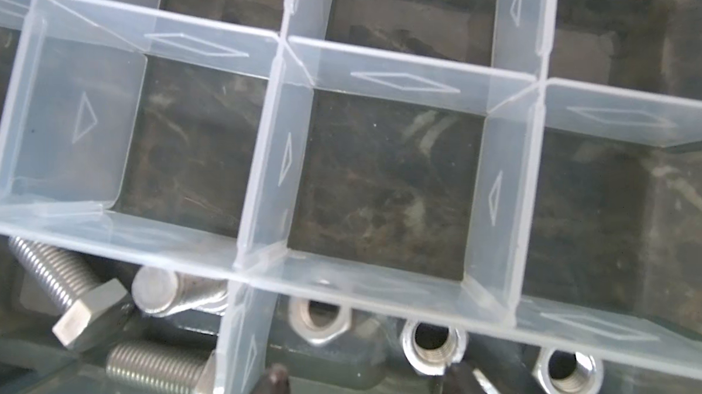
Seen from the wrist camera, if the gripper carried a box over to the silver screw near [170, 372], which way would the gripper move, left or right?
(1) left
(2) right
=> (1) left
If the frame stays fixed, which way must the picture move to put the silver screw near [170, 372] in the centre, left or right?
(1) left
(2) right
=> (2) right
